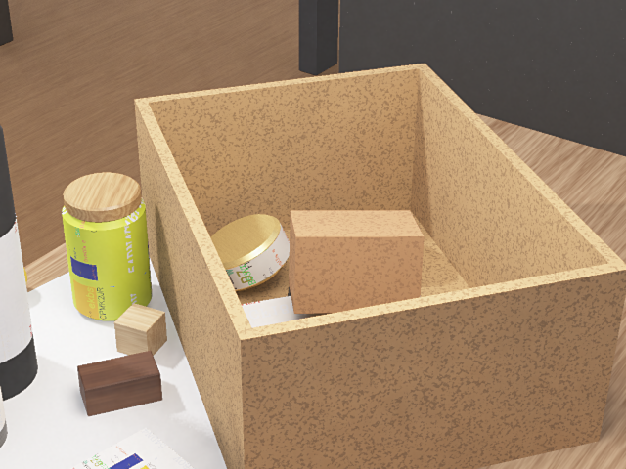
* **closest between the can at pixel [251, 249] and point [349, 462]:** point [349, 462]
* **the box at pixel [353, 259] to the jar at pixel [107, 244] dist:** 0.23 m
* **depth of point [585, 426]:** 0.93 m
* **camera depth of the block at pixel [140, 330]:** 1.02 m
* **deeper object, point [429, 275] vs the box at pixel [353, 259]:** point [429, 275]
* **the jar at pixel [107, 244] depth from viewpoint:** 1.03 m
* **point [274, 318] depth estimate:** 1.00 m
